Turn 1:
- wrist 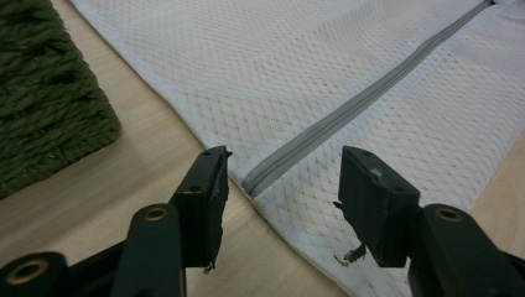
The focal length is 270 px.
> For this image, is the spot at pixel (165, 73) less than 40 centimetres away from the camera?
Yep
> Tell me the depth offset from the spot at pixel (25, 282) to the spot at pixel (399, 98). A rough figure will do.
14 centimetres
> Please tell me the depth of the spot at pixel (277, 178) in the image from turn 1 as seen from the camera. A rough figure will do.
14 centimetres
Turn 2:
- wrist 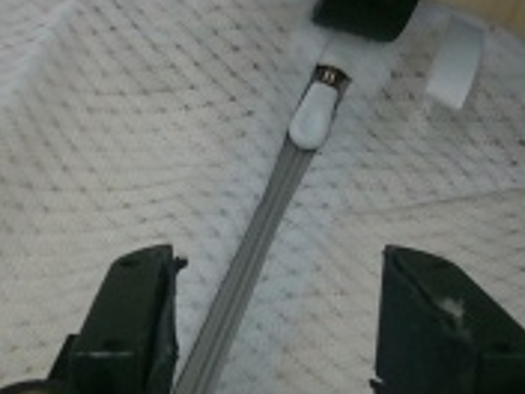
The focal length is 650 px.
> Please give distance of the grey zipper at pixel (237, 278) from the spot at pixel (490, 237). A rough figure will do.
7 centimetres
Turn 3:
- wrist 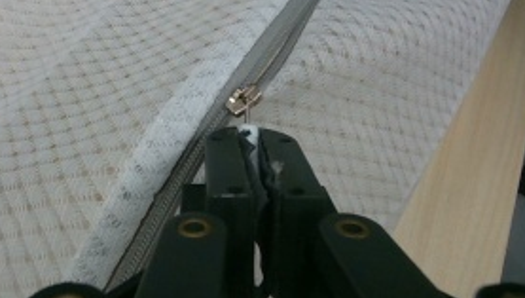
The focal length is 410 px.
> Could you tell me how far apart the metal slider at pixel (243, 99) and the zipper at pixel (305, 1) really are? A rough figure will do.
6 centimetres
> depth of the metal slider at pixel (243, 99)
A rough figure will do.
14 centimetres
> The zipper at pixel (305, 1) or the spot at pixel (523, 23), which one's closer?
The zipper at pixel (305, 1)
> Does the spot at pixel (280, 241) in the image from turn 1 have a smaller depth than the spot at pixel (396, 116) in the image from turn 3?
Yep
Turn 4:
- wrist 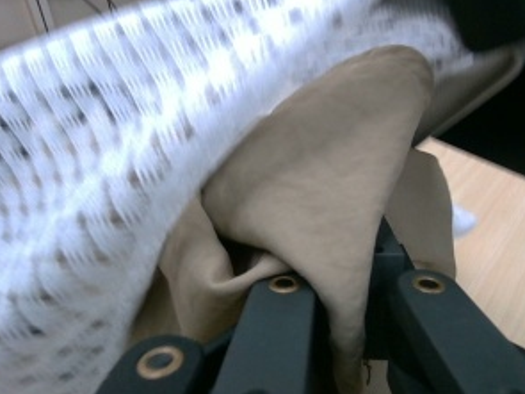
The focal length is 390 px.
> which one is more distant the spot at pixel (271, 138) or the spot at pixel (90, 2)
The spot at pixel (90, 2)
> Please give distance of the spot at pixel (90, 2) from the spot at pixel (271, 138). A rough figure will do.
155 centimetres
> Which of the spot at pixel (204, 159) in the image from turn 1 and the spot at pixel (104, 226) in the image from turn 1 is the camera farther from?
The spot at pixel (104, 226) in the image from turn 1
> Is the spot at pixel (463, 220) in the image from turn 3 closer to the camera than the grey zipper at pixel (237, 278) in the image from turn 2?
Nope
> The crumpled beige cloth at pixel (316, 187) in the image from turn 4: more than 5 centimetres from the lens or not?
Yep
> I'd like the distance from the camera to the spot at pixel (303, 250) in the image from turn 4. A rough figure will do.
7 centimetres
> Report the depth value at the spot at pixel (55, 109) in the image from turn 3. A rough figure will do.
15 centimetres
